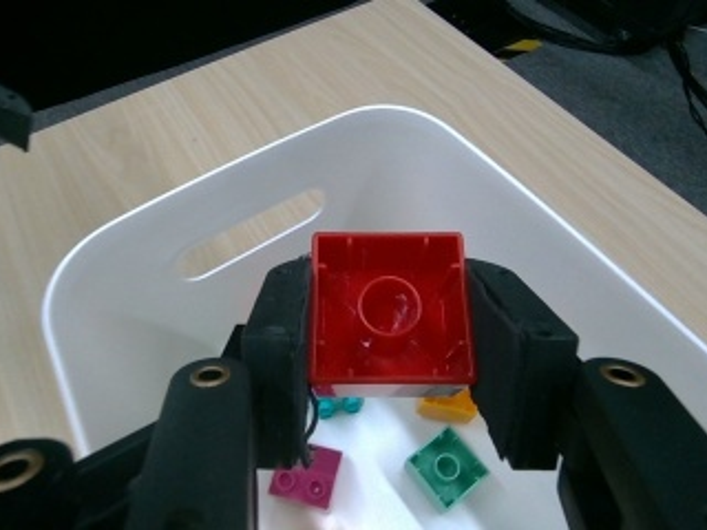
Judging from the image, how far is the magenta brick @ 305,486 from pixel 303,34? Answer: approximately 43.6 centimetres
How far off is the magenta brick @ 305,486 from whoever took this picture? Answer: approximately 23.8 centimetres
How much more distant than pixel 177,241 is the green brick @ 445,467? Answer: approximately 4.6 centimetres
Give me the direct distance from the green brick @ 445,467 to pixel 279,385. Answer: approximately 21.4 centimetres
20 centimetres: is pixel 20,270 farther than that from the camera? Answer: yep
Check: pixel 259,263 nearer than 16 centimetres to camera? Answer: nope
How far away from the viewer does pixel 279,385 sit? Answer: approximately 7.2 centimetres
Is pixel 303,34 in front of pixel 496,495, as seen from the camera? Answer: nope
